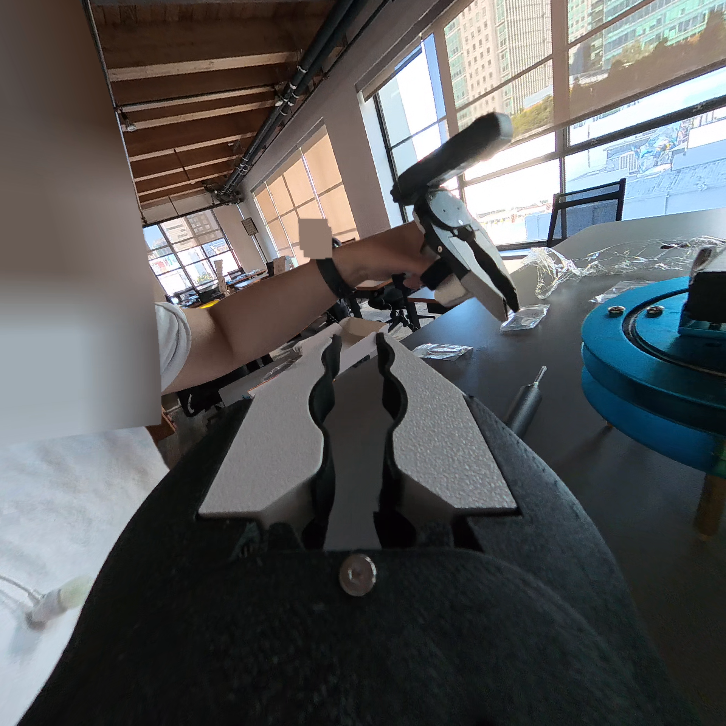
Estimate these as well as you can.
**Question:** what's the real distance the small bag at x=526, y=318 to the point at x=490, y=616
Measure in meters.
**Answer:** 0.342 meters

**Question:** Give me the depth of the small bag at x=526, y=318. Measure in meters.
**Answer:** 0.335 meters

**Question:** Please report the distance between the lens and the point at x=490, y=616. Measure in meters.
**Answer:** 0.045 meters

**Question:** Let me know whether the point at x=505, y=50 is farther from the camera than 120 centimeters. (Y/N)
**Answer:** Y

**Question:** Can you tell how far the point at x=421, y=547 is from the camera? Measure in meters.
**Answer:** 0.056 meters

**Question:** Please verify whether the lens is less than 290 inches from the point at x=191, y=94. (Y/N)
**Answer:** Y

